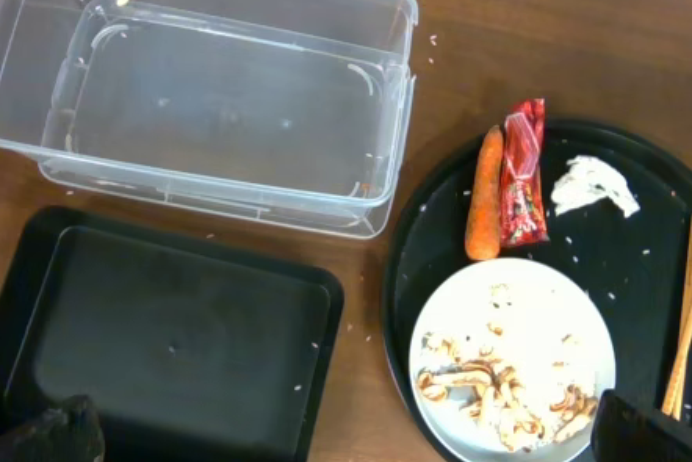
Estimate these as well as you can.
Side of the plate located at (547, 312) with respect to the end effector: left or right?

Right.

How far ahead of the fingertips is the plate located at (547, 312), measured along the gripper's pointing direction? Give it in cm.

31.8 centimetres.

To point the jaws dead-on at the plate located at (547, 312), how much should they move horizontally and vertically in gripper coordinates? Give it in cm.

Right 17.8 centimetres and down 19.1 centimetres.

